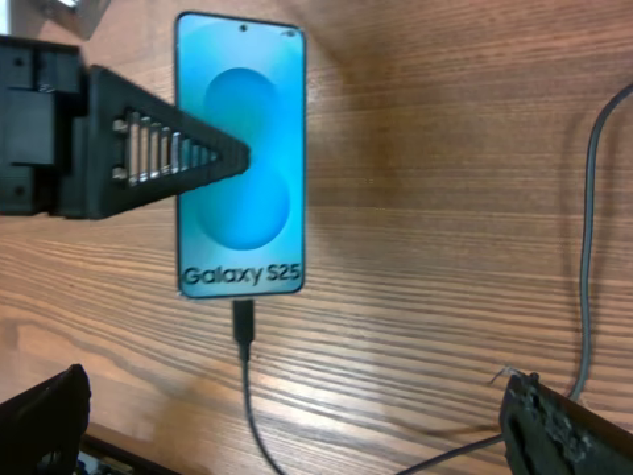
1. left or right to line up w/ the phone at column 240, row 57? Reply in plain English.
Confirmed: left.
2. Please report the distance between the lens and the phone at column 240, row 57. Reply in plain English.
It's roughly 222 millimetres from the lens.
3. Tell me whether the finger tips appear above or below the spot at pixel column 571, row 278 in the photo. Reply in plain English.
In the photo, the finger tips are below the spot at pixel column 571, row 278.
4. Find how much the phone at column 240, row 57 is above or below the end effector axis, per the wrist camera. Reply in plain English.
Looks like 64 millimetres up.
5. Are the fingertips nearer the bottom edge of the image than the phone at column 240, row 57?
Yes.
